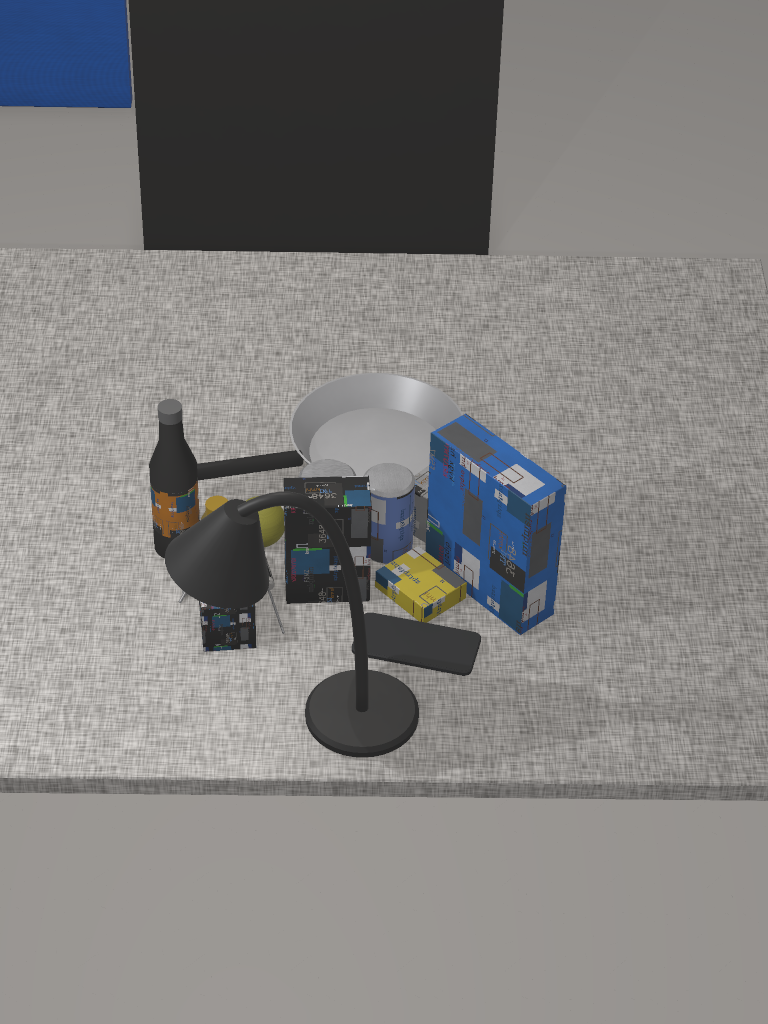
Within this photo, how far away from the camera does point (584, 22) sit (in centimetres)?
517.6

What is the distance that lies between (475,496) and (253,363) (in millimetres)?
581

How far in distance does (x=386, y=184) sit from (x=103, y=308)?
1.20 metres

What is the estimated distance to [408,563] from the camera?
9.253 ft

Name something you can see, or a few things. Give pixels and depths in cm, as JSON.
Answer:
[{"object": "bottle", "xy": [172, 479], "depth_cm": 276.5}, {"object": "pan", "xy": [356, 426], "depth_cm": 306.1}]

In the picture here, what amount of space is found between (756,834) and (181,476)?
1136 mm

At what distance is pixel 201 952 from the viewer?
3.17 m

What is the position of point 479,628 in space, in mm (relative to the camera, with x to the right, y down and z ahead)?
(119, 146, 2777)

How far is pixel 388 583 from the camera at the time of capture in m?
2.80

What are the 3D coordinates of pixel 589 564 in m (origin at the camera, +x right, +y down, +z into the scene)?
(0.265, 0.068, 2.868)

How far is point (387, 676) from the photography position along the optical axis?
2.69m

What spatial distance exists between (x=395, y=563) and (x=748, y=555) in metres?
0.46

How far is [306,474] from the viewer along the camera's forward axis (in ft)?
9.26

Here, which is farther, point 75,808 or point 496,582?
point 75,808

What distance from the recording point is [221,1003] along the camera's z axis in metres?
3.11

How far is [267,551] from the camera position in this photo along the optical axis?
287.4 cm

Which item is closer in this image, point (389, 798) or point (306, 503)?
point (306, 503)

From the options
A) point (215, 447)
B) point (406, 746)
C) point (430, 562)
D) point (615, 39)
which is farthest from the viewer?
point (615, 39)
